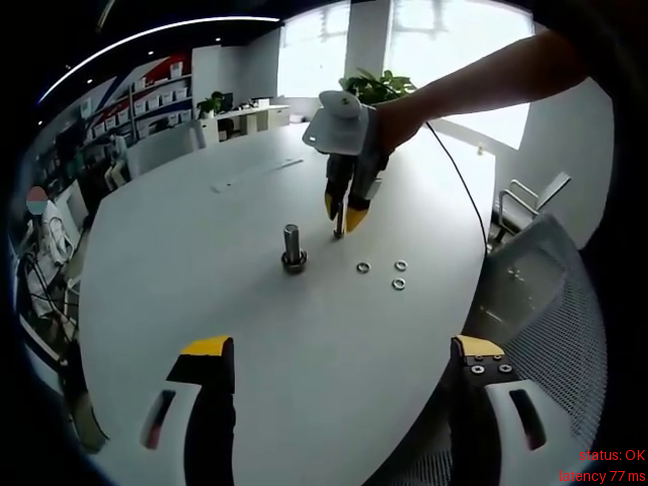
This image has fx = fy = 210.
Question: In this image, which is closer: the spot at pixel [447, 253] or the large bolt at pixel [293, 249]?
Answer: the large bolt at pixel [293, 249]

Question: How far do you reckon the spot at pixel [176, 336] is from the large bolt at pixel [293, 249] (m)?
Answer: 0.192 m

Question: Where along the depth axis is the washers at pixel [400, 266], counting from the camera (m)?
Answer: 0.311 m

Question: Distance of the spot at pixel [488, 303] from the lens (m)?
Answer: 0.261 m

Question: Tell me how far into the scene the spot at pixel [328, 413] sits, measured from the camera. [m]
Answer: 0.158 m

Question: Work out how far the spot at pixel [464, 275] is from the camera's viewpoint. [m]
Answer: 0.302 m

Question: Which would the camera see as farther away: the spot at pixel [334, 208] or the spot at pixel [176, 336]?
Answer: the spot at pixel [334, 208]

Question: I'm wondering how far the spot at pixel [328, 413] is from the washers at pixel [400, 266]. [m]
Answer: 0.225 m

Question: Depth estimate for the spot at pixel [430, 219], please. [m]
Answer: 0.424 m

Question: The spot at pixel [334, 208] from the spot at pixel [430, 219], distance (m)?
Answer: 0.223 m

